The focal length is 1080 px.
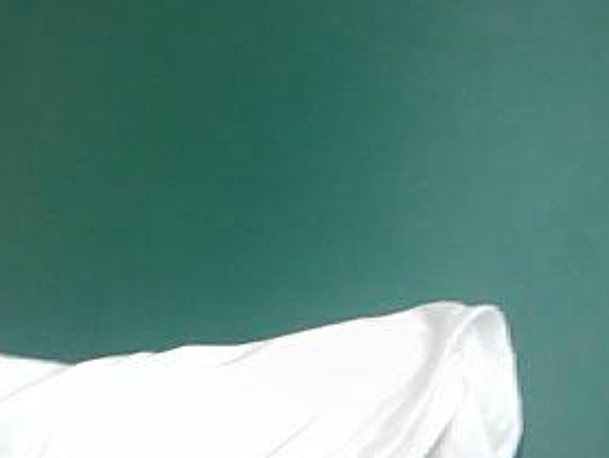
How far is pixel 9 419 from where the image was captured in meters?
0.37

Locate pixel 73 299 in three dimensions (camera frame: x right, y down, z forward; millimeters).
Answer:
(-82, 25, 386)

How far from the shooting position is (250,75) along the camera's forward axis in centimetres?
40.6

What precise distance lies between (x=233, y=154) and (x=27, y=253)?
0.273 feet

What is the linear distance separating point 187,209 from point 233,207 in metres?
0.02

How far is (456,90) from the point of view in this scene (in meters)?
0.39

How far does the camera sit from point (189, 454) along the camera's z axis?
350mm

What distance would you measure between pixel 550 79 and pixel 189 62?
0.14m

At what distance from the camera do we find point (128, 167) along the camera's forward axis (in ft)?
1.32

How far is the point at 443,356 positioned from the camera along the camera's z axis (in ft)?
1.14

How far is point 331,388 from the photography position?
352mm

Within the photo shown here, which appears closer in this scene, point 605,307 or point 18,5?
point 605,307

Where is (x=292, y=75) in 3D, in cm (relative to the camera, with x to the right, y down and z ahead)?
(-0.4, -5.7, 40.3)

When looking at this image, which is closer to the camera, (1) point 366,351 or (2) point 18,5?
(1) point 366,351

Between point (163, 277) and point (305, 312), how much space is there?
5.4 cm

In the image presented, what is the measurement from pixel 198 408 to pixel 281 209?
0.251 ft

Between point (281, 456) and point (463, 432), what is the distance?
0.193 ft

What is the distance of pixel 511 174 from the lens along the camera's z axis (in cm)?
37.0

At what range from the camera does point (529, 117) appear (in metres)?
0.38

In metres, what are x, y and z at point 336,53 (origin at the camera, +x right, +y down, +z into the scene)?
(0.012, -0.065, 0.402)
